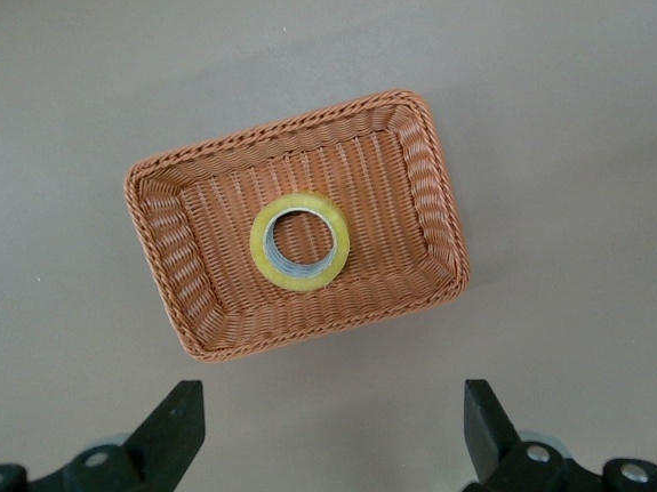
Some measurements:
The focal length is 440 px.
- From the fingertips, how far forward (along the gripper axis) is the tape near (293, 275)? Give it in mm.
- approx. 338 mm
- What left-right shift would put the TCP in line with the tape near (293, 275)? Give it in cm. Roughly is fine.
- left 7 cm
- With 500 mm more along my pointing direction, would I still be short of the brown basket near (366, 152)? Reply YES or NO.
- NO
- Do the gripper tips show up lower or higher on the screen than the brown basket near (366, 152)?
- lower
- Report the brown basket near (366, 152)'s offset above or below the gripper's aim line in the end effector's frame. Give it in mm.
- up 114 mm
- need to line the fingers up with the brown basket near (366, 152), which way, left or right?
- right
